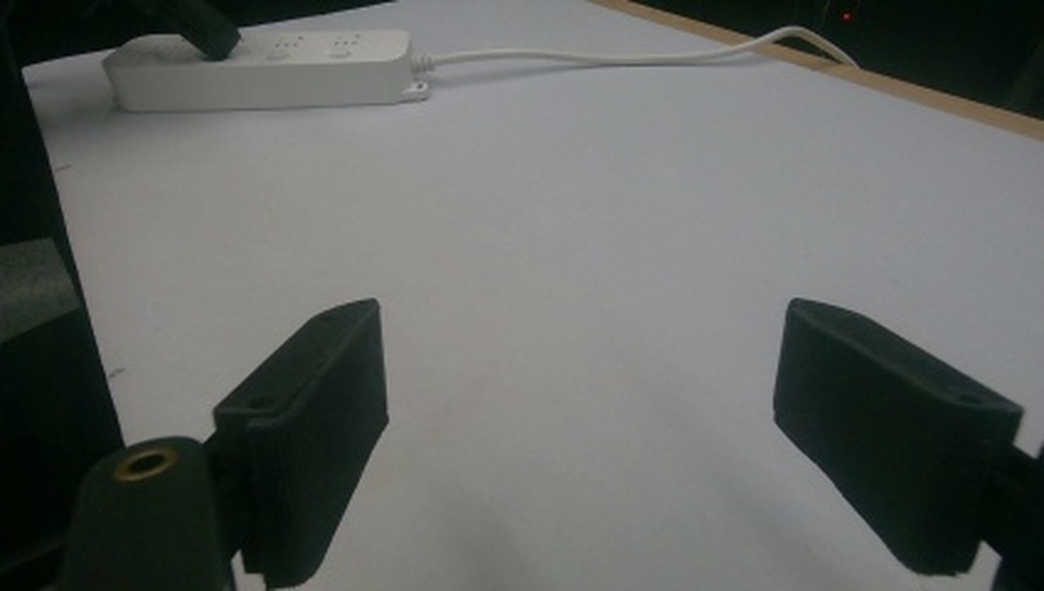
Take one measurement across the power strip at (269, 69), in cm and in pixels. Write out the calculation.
Actual size ~ 20.2 cm
Endpoints: (107, 74), (412, 66)
Apparent size = sqrt((412 - 107)**2 + (74 - 66)**2) = 305 px
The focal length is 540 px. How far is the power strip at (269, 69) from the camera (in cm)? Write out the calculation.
Distance from the camera = focal length * actual size / apparent size = 540 * 20.2 / 305 = 35.8 cm
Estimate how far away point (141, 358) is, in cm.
20.2
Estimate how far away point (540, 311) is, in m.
0.22
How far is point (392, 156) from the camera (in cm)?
32.4
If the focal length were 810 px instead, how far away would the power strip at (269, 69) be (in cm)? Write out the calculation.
Distance from the camera = focal length * actual size / apparent size = 810 * 20.2 / 305 = 53.6 cm
